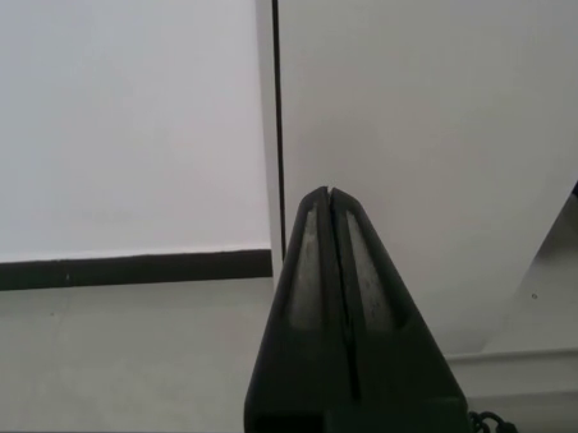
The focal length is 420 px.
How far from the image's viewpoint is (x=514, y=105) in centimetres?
24.8

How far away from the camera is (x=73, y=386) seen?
572 mm

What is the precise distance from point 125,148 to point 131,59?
0.387 ft

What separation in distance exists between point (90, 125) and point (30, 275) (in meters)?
0.306

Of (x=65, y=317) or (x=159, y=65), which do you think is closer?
(x=159, y=65)

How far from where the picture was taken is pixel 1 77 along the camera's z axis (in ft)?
1.524

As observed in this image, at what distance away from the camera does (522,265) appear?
35.4cm

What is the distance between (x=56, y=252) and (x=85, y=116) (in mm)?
250

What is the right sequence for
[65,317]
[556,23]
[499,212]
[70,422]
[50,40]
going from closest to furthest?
[556,23]
[499,212]
[50,40]
[70,422]
[65,317]

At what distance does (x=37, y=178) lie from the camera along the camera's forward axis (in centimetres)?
55.4

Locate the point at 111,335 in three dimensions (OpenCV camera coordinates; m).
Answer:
(-0.264, 0.177, 0.625)

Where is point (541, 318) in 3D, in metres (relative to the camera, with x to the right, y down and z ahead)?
(0.299, 0.121, 0.490)

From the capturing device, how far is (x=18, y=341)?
24.50 inches

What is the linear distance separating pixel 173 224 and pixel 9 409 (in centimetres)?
32.0

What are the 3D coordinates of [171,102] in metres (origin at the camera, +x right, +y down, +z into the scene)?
(-0.137, -0.133, 0.494)

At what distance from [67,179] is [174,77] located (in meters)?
0.213

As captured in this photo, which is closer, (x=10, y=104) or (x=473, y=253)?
(x=473, y=253)

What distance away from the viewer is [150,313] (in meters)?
0.651

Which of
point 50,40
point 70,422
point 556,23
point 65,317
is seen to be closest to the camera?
point 556,23

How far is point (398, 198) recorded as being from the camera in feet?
0.942

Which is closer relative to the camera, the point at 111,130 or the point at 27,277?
the point at 111,130

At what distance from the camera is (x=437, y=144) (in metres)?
0.261

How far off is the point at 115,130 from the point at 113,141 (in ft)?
0.052
